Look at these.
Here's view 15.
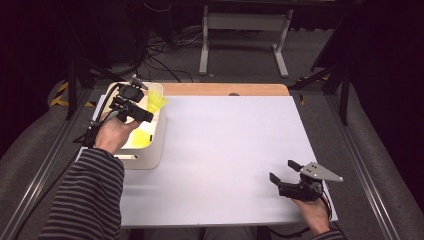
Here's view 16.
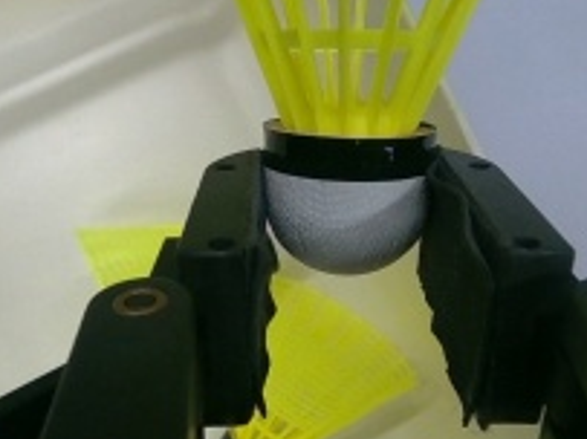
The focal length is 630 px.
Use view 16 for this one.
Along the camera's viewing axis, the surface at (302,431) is 0.213 metres out.
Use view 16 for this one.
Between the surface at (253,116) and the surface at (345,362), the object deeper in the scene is the surface at (253,116).
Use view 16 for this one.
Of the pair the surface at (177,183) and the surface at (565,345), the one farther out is the surface at (177,183).
